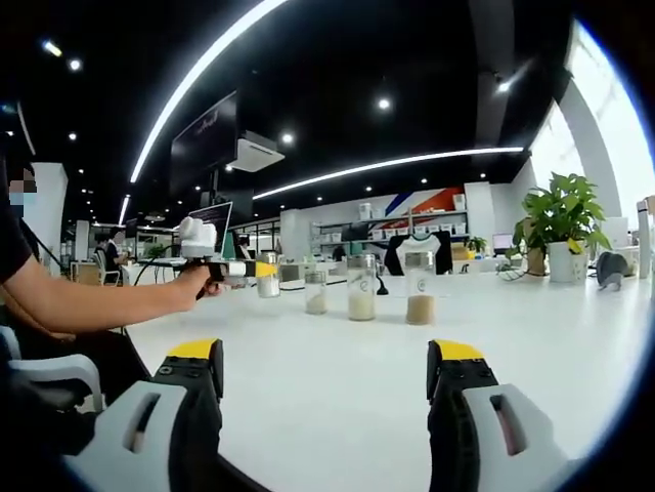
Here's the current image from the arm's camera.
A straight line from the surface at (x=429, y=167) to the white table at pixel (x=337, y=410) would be 5.28 metres long.
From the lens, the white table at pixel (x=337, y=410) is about 0.13 metres away.
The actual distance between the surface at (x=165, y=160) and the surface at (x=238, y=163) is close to 1.74 metres.
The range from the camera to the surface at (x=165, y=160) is 3.20 metres.
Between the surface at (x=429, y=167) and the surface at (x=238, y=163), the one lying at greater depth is the surface at (x=429, y=167).
